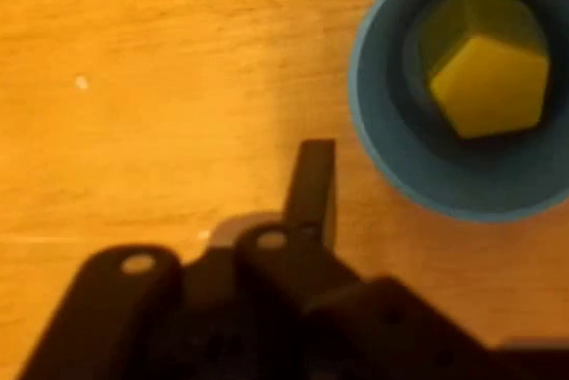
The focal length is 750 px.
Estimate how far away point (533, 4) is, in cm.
25.0
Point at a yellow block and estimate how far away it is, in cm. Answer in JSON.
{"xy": [483, 37], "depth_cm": 22.0}
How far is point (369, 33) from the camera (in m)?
0.202
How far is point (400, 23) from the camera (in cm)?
24.2
